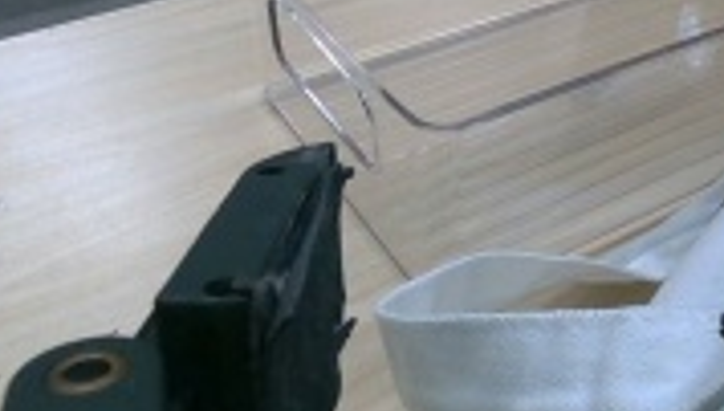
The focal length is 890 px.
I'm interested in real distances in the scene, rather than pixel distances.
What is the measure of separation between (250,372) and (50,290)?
0.846 feet

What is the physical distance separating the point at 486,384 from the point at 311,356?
0.278 ft

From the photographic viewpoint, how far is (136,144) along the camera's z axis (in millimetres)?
372

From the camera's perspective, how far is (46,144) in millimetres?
375

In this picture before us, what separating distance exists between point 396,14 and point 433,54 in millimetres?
27

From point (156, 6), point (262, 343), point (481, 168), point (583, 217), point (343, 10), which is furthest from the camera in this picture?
point (156, 6)

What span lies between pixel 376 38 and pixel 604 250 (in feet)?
0.542

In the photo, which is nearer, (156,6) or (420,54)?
(420,54)

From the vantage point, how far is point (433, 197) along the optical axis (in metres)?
0.273

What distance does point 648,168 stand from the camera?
1.072ft

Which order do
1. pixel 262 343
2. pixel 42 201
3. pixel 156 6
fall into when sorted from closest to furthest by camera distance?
pixel 262 343 → pixel 42 201 → pixel 156 6

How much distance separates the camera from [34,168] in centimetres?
36.3

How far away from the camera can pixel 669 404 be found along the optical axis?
158 mm

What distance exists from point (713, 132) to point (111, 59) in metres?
0.270

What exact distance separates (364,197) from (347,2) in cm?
11.1

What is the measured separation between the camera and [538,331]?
0.158m

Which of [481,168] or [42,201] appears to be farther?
[42,201]

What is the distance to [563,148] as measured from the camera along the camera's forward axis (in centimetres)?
29.0

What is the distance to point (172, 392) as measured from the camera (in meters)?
0.074

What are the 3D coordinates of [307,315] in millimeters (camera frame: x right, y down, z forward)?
(-5, 10, 83)

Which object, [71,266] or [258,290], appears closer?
[258,290]

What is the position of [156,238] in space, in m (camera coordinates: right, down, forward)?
(-0.072, 0.011, 0.329)

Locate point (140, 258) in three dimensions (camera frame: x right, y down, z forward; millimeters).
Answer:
(-76, 18, 323)
